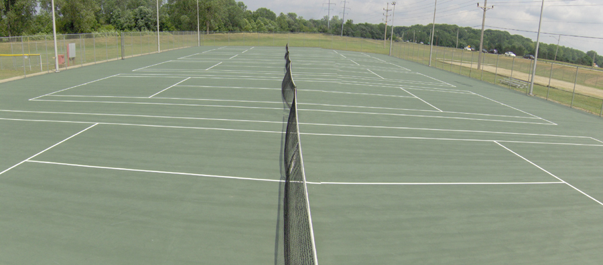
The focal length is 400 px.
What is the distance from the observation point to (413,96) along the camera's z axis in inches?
926

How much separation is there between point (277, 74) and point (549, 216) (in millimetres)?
23405

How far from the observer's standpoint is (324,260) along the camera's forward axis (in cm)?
643

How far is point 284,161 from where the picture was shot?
10.8 meters

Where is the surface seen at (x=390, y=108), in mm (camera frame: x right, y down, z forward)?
(4258, -1173, 19344)

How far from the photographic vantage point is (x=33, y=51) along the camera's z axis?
35.9 metres

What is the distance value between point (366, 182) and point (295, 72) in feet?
76.7

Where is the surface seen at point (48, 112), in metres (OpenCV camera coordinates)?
(-9.77, -0.79, 15.57)

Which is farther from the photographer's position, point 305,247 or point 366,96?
point 366,96

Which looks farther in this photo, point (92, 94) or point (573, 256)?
point (92, 94)

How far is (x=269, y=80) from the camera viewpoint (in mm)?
26422

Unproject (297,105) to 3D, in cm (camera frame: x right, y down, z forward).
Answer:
(-17, -127, 1888)

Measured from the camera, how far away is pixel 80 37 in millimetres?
33219

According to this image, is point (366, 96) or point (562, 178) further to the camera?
point (366, 96)

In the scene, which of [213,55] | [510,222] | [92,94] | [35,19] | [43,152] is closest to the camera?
[510,222]

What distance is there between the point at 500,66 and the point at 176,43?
52285 millimetres

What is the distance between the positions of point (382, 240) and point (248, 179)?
371cm

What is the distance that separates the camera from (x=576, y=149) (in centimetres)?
1395

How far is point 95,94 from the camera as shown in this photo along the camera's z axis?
758 inches

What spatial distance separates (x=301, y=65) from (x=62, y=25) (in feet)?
171

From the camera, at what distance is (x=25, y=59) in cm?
3180

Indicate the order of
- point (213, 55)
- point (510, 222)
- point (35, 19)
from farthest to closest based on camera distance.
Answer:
point (35, 19) > point (213, 55) > point (510, 222)

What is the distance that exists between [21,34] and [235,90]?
51426 millimetres
